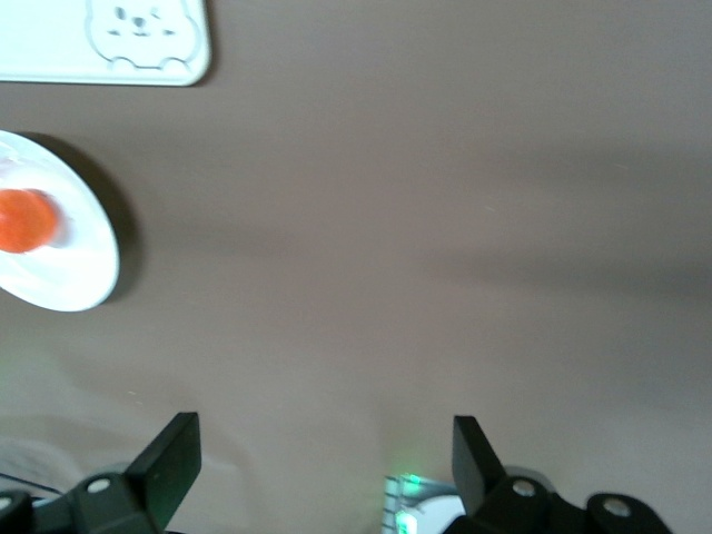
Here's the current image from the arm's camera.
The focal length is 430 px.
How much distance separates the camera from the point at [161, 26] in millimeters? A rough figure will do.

393 millimetres

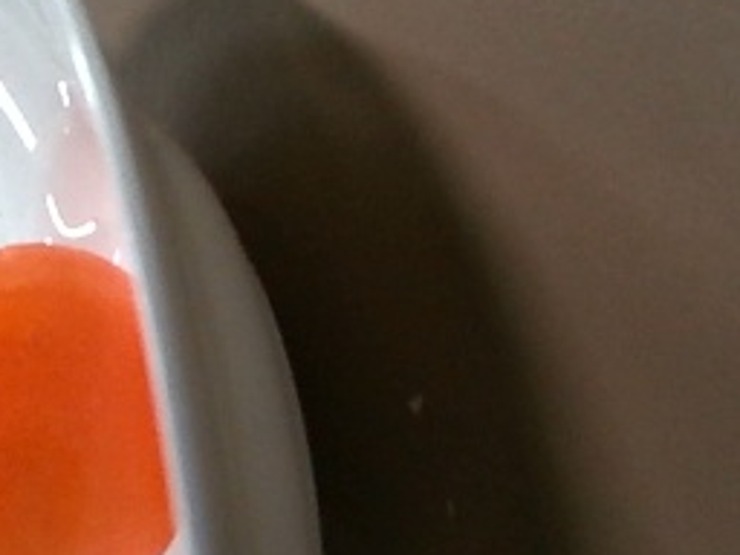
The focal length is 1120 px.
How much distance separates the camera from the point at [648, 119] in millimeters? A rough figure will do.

126 millimetres

